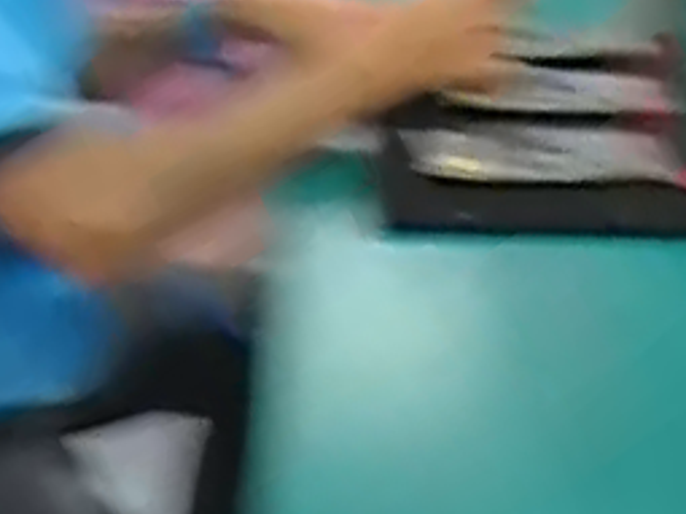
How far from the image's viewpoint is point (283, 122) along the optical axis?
3.253 ft

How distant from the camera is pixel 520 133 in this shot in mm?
1015

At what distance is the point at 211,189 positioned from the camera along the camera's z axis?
3.238 feet

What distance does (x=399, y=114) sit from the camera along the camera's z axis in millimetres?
1031

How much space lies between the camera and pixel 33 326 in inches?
43.09

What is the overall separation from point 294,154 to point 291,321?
0.11 metres

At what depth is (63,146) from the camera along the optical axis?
3.024ft

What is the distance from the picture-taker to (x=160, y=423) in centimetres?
136.2

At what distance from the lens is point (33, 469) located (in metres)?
1.05

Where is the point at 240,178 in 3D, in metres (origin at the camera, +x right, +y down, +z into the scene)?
(-0.065, -0.049, 0.982)

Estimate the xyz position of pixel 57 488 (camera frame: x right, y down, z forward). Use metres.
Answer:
(-0.193, 0.156, 1.035)

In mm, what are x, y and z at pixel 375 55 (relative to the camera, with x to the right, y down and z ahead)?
(21, -129, 998)

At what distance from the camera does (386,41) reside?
99.9 cm
